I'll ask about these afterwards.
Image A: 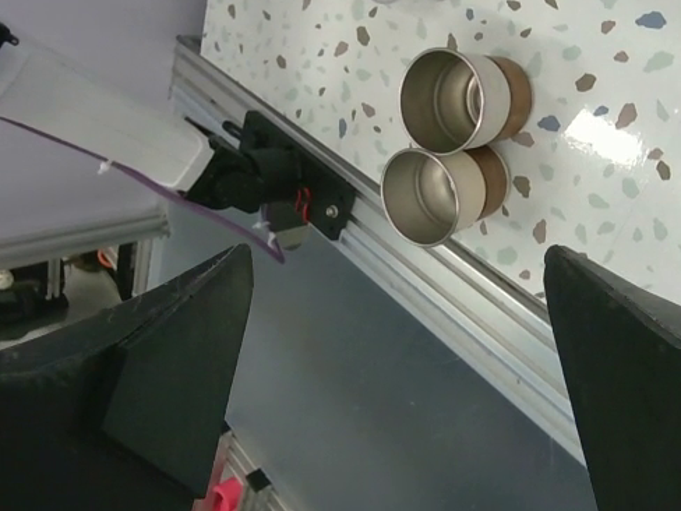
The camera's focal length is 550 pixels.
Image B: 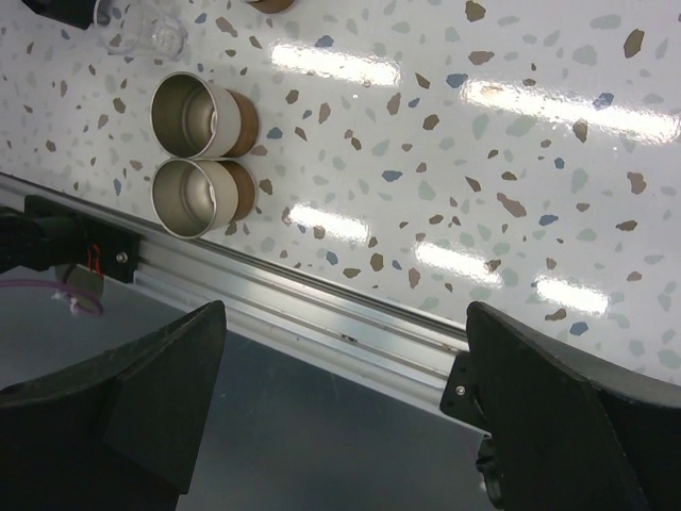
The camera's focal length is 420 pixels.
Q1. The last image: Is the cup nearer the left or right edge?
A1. left

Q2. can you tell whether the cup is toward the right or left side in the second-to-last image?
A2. right

